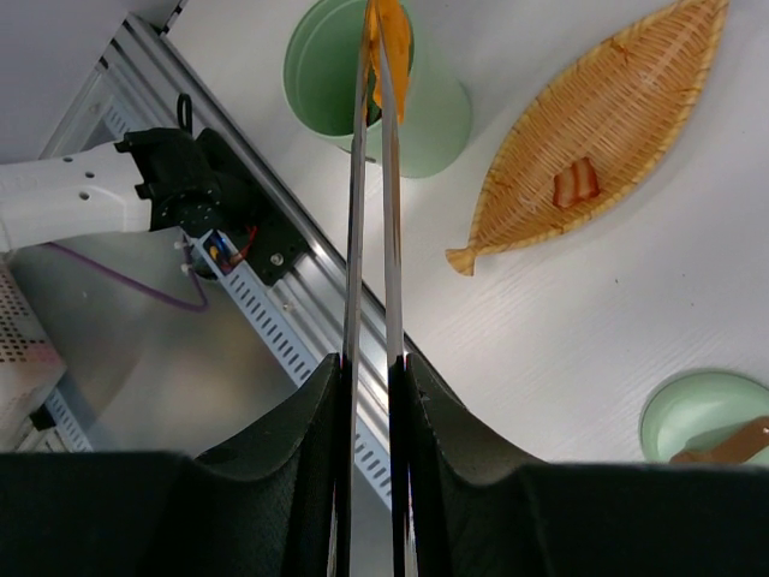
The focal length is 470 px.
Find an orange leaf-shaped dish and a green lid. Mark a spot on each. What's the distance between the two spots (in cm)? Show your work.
Orange leaf-shaped dish: pixel (601, 120), depth ≈ 39.0 cm
Green lid: pixel (703, 421), depth ≈ 35.9 cm
Difference across the image ≈ 25.1 cm
Depth difference = 39.0 - 35.9 = 3.1 cm
Distance = √(difference across the image² + depth difference²) = √(25.1² + 3.1²) = 25.3 cm
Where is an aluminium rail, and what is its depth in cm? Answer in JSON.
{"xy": [322, 286], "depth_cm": 51.3}
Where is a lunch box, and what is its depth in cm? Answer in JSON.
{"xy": [327, 78], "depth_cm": 38.5}
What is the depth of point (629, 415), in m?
0.401
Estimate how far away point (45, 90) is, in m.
0.612
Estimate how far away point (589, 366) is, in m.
0.411
